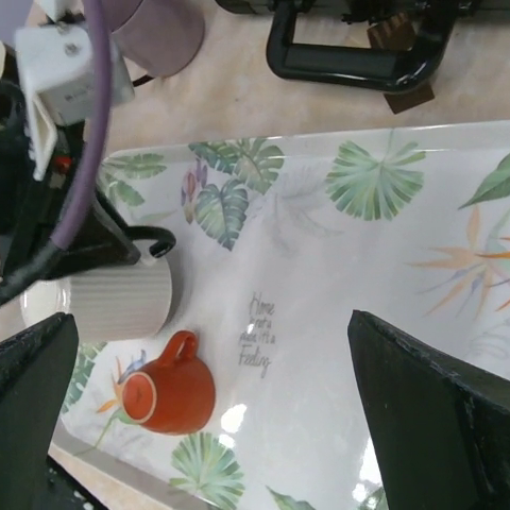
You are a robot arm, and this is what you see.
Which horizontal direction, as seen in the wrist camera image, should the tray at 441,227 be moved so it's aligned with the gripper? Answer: Left
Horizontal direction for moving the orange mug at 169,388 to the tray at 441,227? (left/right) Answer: Right
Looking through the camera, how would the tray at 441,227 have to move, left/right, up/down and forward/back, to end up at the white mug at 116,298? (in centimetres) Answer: Left by 22.6 centimetres / down by 5.0 centimetres / forward by 4.4 centimetres
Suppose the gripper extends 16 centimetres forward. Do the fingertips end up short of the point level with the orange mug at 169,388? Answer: Nope
